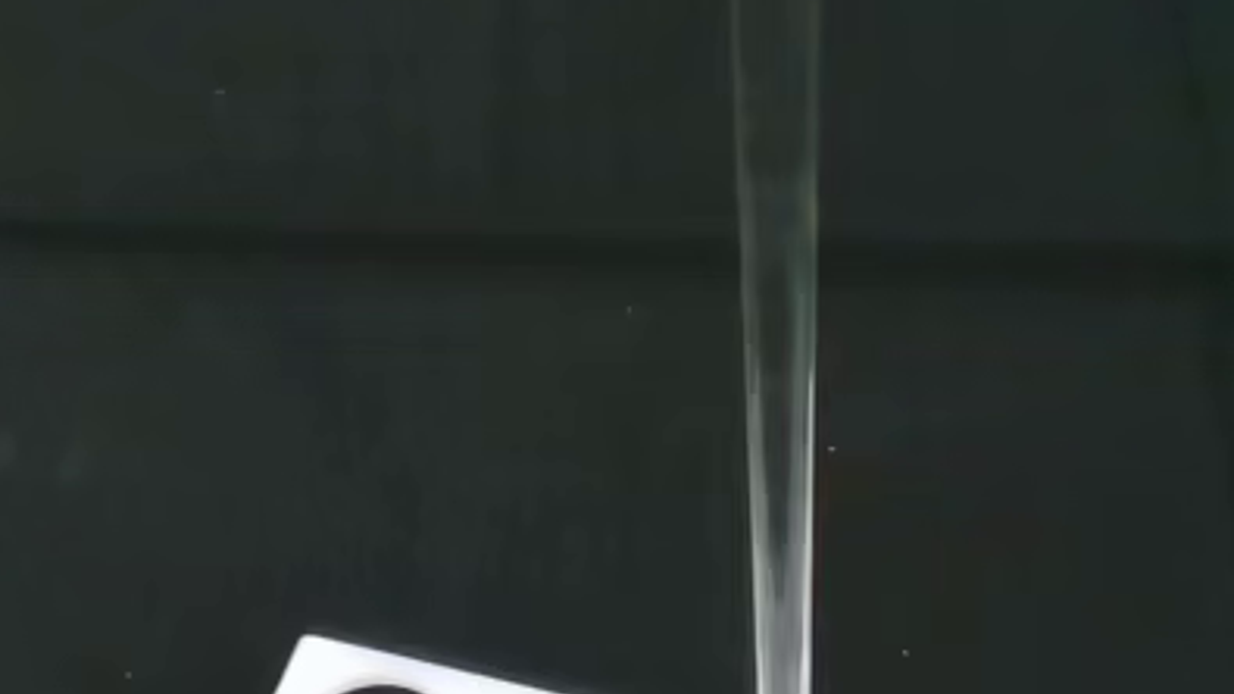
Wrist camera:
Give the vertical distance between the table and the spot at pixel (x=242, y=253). It's 0.0 centimeters up.
